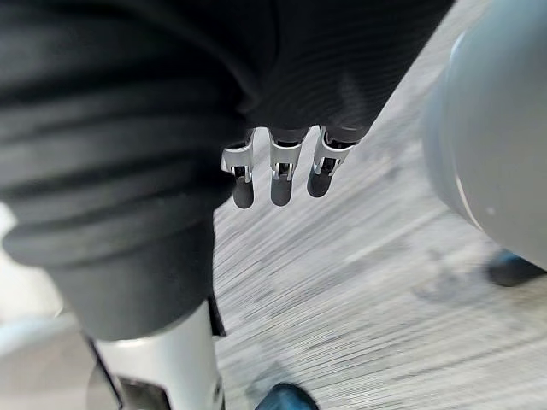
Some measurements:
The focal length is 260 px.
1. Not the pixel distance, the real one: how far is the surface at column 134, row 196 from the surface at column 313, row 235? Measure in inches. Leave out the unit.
23.6
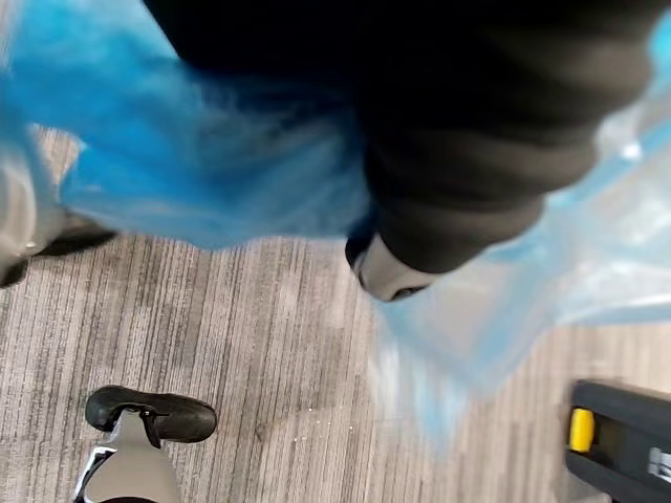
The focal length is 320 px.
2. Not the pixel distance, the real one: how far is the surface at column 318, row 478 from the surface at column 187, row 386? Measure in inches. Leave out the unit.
13.7
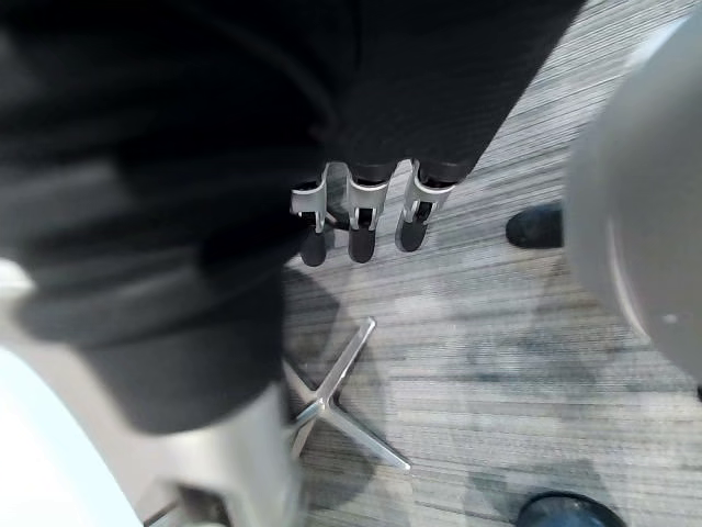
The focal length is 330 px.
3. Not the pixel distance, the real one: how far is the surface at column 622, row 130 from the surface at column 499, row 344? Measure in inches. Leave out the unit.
18.0
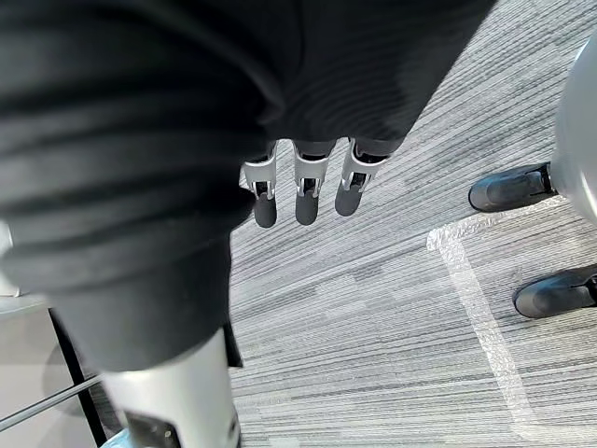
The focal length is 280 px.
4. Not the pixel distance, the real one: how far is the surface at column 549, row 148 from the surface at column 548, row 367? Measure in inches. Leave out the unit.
14.6
